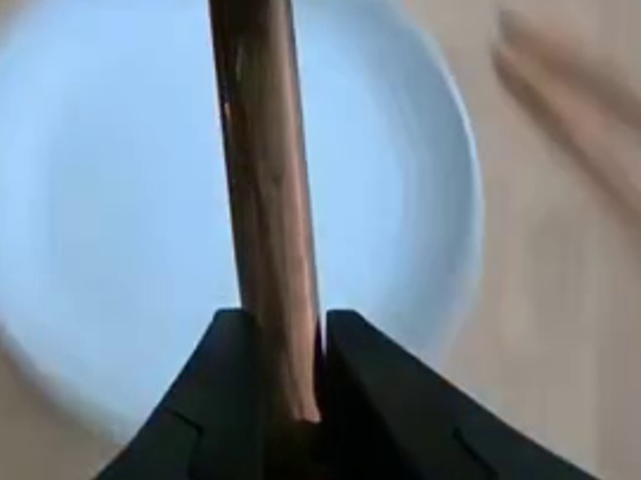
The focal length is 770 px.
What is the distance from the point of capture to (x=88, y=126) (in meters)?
0.280

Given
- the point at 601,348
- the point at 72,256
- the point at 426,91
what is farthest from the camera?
the point at 601,348

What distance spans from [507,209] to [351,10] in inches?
4.32

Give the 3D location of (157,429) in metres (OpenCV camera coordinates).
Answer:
(-0.015, 0.018, 0.071)

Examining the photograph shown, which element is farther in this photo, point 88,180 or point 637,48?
point 637,48

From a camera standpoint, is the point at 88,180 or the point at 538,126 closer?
the point at 88,180

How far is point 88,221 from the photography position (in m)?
0.277

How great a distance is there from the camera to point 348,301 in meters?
0.303

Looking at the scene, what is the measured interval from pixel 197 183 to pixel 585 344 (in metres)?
0.182

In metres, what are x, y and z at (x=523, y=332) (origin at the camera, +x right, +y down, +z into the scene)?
(0.084, 0.039, 0.338)

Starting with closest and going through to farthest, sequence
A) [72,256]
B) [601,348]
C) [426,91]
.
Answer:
[72,256], [426,91], [601,348]

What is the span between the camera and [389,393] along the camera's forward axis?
0.078 metres

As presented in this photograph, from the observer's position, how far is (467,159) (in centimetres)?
30.7

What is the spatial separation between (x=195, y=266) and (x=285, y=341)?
201 millimetres

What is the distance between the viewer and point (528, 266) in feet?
1.125

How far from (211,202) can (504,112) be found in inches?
5.55

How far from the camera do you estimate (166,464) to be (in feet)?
0.209

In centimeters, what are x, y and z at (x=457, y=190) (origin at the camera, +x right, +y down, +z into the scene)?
(5.2, -2.0, 30.7)

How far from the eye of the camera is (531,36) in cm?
35.8

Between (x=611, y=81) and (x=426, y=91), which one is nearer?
(x=426, y=91)

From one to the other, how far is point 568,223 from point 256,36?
0.918 feet

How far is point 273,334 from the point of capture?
0.306 ft

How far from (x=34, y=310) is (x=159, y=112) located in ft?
0.292
